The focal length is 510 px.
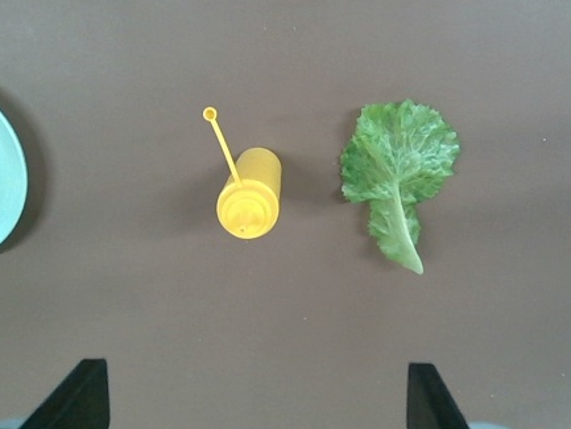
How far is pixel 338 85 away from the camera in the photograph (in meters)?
0.499

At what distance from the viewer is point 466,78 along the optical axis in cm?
49.6

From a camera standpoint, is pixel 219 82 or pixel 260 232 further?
pixel 219 82

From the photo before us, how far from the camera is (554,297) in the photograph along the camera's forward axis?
565 millimetres

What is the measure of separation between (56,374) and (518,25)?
62.4cm

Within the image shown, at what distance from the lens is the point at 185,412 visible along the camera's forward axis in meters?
0.613

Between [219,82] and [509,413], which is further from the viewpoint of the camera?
[509,413]

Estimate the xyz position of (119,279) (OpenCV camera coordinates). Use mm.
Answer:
(-181, 70, 563)

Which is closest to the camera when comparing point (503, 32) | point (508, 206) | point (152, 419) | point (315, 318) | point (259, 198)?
point (259, 198)

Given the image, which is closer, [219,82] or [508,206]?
[219,82]

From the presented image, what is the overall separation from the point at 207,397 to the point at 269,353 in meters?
0.094

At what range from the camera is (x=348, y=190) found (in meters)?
0.519

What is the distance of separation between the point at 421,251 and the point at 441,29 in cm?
22.9

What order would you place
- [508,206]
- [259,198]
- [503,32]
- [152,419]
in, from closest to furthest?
[259,198], [503,32], [508,206], [152,419]

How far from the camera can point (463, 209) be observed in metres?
0.536

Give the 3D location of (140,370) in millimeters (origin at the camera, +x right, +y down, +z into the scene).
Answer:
(-166, 178, 597)

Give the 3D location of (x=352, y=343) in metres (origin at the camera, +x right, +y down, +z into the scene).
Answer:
(0.076, 0.146, 0.584)

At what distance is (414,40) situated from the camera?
19.10 inches

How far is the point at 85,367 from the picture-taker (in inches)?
5.72

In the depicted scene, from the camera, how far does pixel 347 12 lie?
478 mm

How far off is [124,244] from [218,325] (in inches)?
5.35

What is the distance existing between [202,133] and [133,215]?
0.378ft

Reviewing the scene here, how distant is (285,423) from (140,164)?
34.6cm
